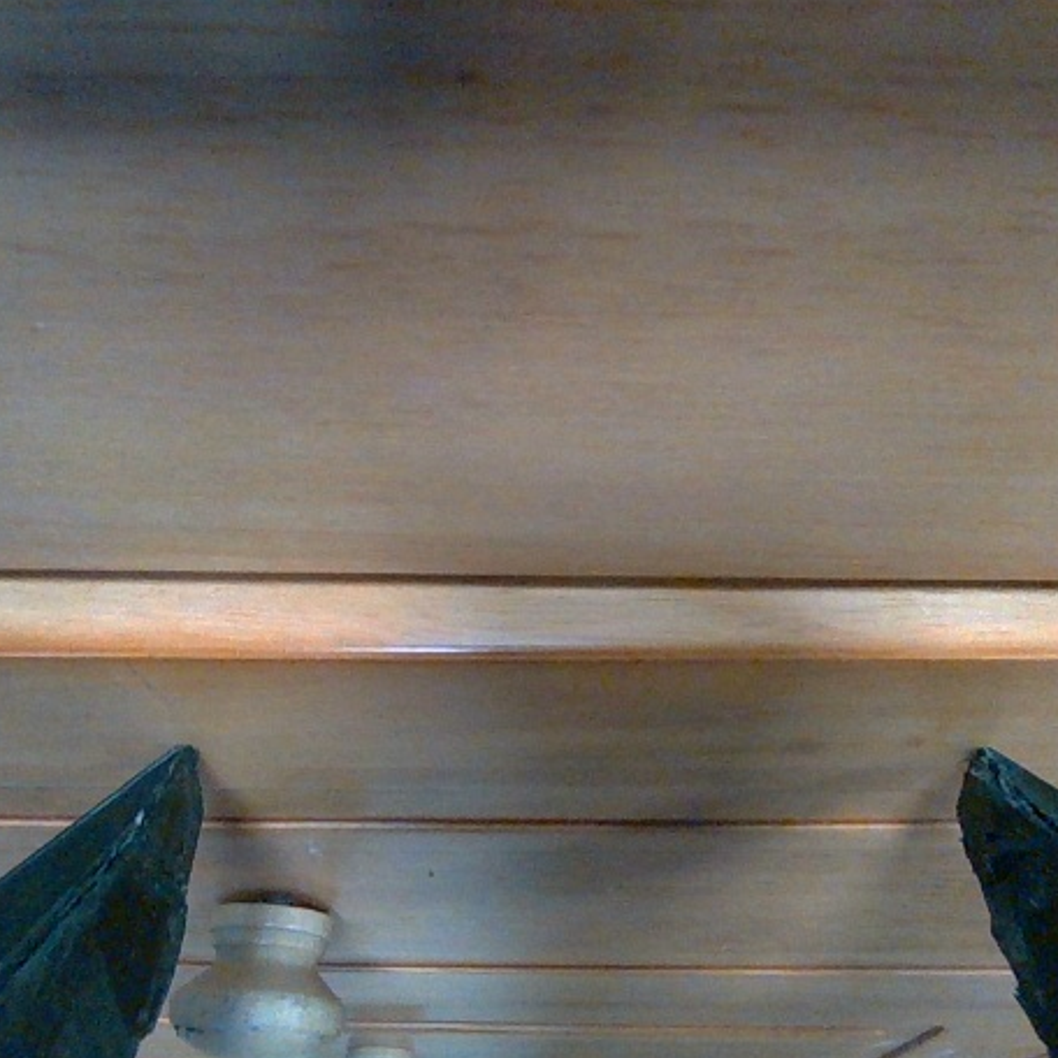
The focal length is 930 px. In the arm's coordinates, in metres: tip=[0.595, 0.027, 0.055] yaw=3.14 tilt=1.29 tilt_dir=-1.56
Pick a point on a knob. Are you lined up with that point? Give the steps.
Knob: at (263, 987)
Going straight down, the gripper lands at: (563, 766)
Gap right in the image: about -0.039 m
Gap up in the image: about -0.010 m
Image right, in the arm's axes = (cos(yaw), sin(yaw)) = (cos(3.14), sin(3.14)) = (-1.000, 0.002)
Image up, in the arm's axes = (-sin(yaw), cos(yaw)) = (-0.002, -1.000)
Move = gap right * image right + gap up * image up = -0.039 * (-1.000, 0.002) + (-0.010) * (-0.002, -1.000) = (0.039, 0.010) m
New position = tip + move = (0.595, 0.027) + (0.039, 0.010) = (0.634, 0.037) m
Distance to move = sqrt(0.039^2 + 0.010^2) = 0.040 m
Lined up (within 0.02 m)? 0.040 >= 0.02, so no
